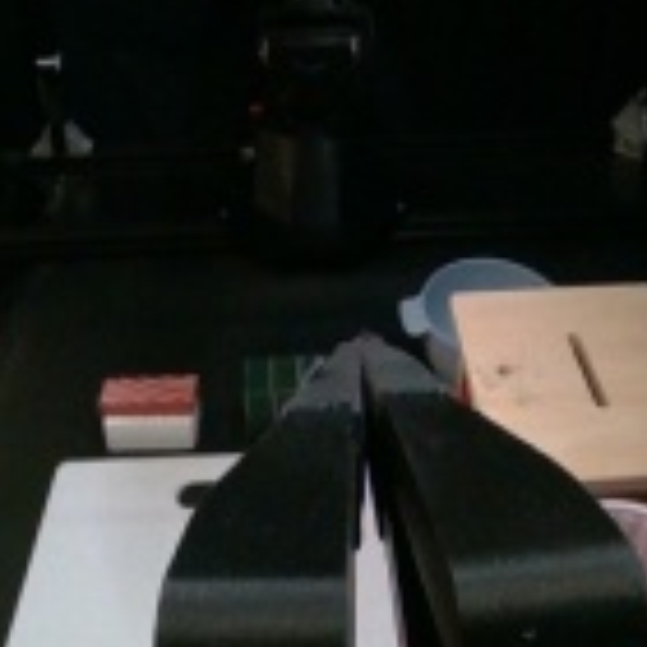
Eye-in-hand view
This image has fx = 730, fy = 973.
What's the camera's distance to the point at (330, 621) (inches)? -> 2.9
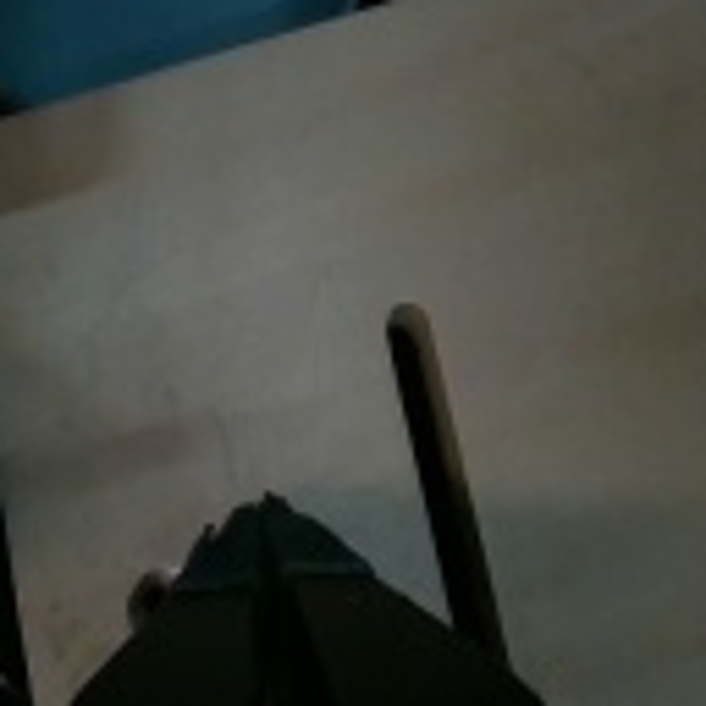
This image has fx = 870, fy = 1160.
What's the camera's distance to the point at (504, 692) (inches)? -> 3.5
